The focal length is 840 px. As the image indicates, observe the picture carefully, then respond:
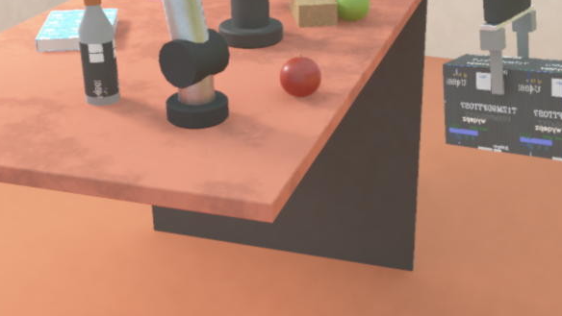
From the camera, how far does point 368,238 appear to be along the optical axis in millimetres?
2559

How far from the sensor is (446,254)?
264.4 cm

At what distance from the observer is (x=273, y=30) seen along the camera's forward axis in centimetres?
173.8

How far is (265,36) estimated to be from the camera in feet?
5.665

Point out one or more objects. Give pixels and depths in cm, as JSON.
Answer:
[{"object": "bottle", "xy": [98, 54], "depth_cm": 141.8}, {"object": "box", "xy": [523, 108], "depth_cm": 101.6}]

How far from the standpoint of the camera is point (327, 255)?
2.630 metres

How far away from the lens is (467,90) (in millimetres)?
1060

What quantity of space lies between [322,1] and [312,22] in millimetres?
55

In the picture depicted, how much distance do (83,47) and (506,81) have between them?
738 millimetres

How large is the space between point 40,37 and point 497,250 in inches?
62.89

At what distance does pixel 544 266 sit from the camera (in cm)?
257.0

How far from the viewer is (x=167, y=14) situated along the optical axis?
1.313 meters

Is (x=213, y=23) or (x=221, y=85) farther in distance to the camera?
(x=213, y=23)

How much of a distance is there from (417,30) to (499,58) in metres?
1.260

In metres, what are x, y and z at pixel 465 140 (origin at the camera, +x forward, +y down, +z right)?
(1.085, -0.023, 0.239)

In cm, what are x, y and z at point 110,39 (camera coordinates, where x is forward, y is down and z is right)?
(142.2, -20.2, -29.2)
